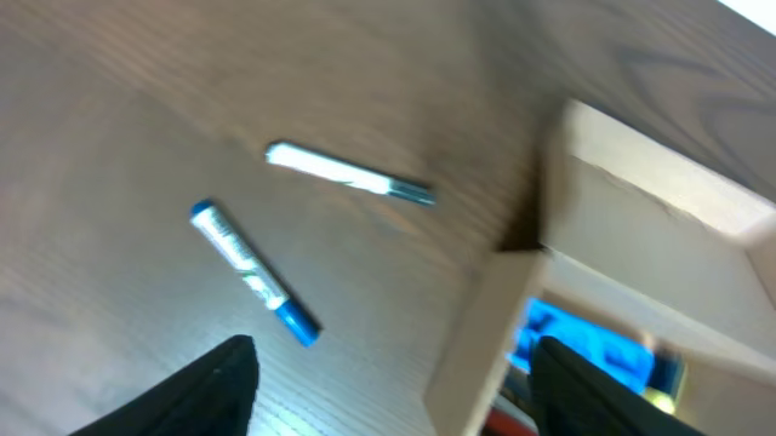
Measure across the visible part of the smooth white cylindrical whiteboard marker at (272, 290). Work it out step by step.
Actual size ≈ 14.0 cm
Edge pixels: (195, 204), (316, 340)
Size in the image = √((316 - 195)² + (340 - 204)²) = 182 px
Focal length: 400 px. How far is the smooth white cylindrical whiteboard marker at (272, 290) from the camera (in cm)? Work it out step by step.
Depth = focal length · actual size / size in the image = 400 · 14.0 / 182 = 30.8 cm
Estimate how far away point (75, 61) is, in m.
0.315
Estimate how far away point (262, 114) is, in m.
0.324
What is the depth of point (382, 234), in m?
0.325
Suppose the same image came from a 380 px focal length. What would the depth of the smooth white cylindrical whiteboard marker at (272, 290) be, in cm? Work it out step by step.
Depth = focal length · actual size / size in the image = 380 · 14.0 / 182 = 29.2 cm
